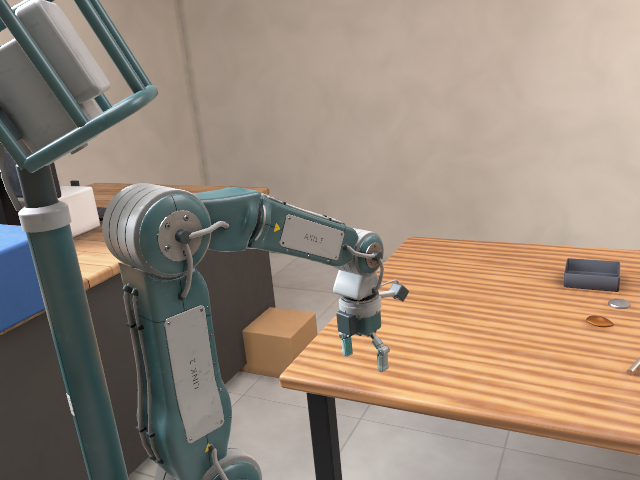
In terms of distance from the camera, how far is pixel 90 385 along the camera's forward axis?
80.4 cm

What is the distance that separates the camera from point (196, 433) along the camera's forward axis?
724mm

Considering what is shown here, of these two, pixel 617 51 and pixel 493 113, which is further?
pixel 493 113

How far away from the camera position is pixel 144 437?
737 millimetres

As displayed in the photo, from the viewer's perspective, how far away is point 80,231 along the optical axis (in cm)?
247.3

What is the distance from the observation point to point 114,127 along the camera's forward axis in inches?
152.13

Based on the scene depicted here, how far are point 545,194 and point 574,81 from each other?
0.686 meters

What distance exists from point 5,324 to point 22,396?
0.307 m

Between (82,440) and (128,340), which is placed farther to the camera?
(128,340)

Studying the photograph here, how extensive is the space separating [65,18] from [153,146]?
361.7 centimetres

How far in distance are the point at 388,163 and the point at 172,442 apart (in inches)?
137.85

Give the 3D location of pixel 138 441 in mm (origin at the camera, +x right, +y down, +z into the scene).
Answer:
(-703, 780, 2311)

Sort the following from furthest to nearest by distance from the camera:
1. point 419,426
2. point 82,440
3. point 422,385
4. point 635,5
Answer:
point 635,5
point 419,426
point 422,385
point 82,440

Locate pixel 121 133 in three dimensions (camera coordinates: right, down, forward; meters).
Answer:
(-1.305, -0.700, 3.923)

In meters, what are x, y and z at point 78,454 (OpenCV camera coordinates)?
(-0.827, 0.734, 2.043)

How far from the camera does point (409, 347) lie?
1634 mm

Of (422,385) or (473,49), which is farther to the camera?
(473,49)

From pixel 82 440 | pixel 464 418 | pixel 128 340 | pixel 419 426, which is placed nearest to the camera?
pixel 82 440

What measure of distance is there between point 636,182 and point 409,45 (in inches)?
62.08

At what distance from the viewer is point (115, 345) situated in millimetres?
2169

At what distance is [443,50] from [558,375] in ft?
8.811

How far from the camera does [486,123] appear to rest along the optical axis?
370.2 cm

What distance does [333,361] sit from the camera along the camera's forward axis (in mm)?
1598
